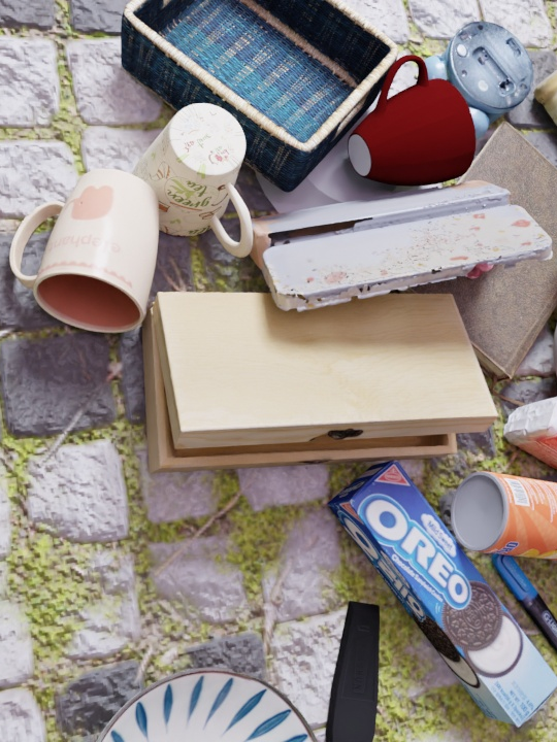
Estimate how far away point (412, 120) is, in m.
0.752
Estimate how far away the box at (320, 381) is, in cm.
72.9
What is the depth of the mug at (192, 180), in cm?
74.3
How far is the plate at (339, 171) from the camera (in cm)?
84.3
